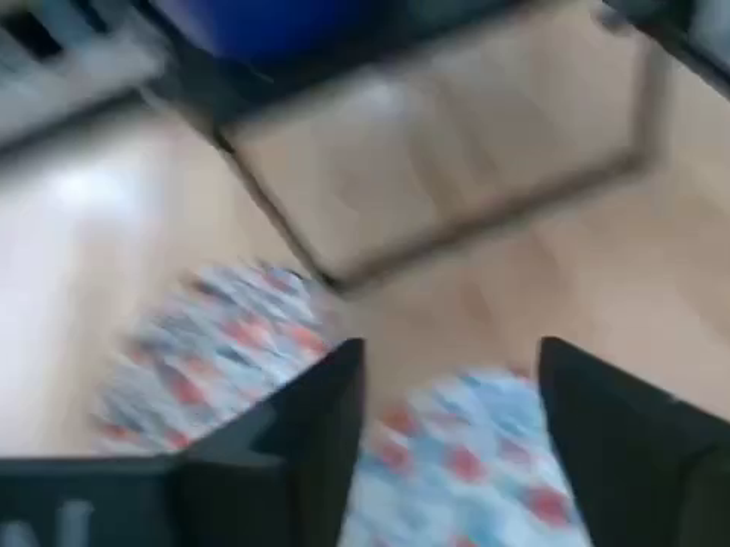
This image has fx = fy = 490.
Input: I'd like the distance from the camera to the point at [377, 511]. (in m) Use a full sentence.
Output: Relative to the camera, the point at [377, 511] sits at a depth of 0.189 m.
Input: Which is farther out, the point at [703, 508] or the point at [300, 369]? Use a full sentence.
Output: Of the point at [703, 508] and the point at [300, 369], the more distant from the viewpoint is the point at [300, 369].
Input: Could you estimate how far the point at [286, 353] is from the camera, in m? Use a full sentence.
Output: From the viewpoint of this photo, the point at [286, 353] is 0.281 m away.
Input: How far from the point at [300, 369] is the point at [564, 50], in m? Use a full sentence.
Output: The distance separating the point at [564, 50] and the point at [300, 369] is roughly 0.322 m.
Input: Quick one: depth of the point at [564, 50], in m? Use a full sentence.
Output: The distance from the camera to the point at [564, 50] comes out to 0.382 m.
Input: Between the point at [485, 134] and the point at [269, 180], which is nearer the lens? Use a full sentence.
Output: Comparing how far the point at [269, 180] and the point at [485, 134] are from the camera, the nearer is the point at [485, 134].
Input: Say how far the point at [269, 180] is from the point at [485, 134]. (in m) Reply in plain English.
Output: Straight-line distance, the point at [269, 180] to the point at [485, 134]: 0.175 m.
